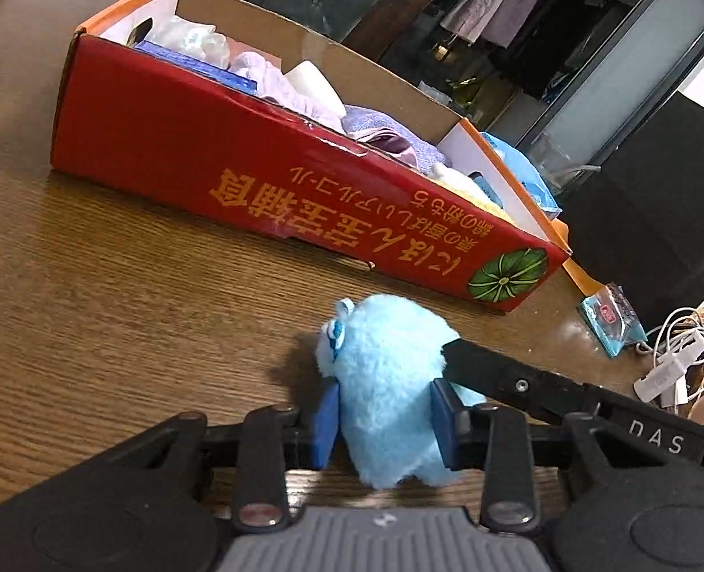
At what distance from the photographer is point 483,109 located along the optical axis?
339.0 centimetres

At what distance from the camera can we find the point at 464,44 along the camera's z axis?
9.564 ft

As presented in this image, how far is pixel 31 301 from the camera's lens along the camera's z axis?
123 mm

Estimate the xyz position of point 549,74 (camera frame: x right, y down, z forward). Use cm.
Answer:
(147.6, -163.3, 274.9)

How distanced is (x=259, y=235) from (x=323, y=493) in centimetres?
13.2

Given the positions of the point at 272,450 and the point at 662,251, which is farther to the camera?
the point at 662,251

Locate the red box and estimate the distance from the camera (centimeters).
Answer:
(251, 155), 17.9 centimeters

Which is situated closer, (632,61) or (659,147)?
(659,147)

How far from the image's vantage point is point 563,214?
607 mm

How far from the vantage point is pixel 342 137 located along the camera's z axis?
0.603ft

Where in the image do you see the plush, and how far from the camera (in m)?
(389, 389), 0.140 m

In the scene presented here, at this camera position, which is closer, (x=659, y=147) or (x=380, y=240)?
(x=380, y=240)

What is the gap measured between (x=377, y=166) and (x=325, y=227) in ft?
0.139

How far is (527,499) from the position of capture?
6.1cm

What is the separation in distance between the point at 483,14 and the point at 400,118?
2.818 metres

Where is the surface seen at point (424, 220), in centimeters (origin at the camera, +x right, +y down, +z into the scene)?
(3.8, -3.5, 22.1)

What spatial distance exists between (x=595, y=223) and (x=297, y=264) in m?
0.512

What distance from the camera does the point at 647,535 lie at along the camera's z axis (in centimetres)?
4.4

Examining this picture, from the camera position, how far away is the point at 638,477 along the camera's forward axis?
0.057 metres
